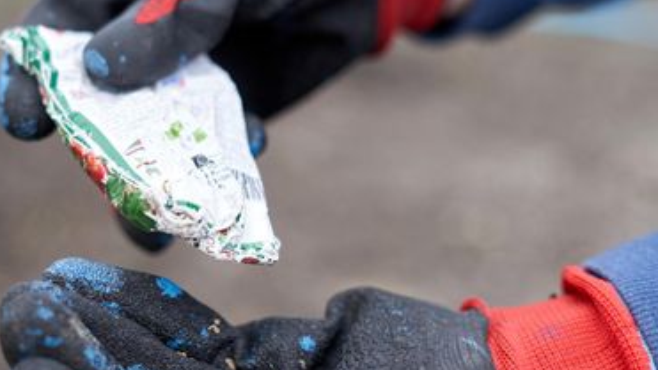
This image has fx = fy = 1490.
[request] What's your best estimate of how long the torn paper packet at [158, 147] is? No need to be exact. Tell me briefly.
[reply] I make the torn paper packet at [158, 147] about 5 inches.
